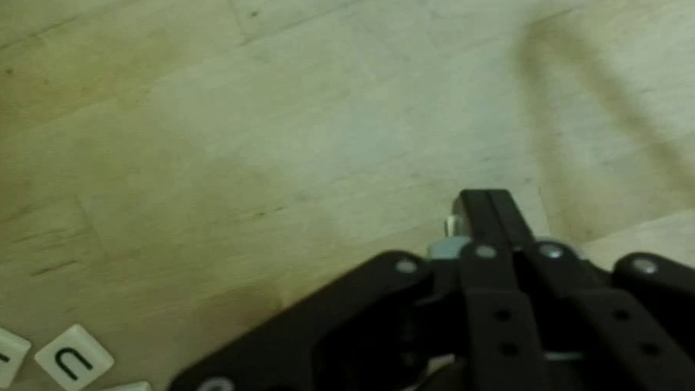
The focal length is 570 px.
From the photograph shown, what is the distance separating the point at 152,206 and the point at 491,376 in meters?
0.13

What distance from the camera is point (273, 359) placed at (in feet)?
0.31

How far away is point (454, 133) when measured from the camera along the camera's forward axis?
0.17 metres

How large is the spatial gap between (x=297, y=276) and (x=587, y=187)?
95mm

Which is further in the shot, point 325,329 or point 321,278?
point 321,278

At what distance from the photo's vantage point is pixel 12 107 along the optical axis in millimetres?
172

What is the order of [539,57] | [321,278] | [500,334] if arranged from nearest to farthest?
1. [500,334]
2. [539,57]
3. [321,278]

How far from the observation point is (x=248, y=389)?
0.09m

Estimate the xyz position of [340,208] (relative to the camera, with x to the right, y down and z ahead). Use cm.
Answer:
(-0.2, 0.4, 17.7)

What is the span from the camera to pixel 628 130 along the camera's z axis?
6.43 inches

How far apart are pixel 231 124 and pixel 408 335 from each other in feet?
0.28

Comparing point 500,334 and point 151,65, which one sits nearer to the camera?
point 500,334

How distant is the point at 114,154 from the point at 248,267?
0.05 metres

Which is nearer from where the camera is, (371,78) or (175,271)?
(371,78)

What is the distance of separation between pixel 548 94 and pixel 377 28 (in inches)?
2.09

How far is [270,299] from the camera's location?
188mm

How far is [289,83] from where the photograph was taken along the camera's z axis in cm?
16.5

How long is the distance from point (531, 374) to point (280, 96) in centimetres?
11.1

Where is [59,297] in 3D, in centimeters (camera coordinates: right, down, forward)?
(-9.4, 3.3, 19.3)

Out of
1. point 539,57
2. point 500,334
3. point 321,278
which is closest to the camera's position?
point 500,334

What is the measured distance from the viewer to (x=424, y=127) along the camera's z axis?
0.17 m

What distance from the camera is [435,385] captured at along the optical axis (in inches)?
3.57

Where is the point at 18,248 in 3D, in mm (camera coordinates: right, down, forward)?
(-104, 17, 188)
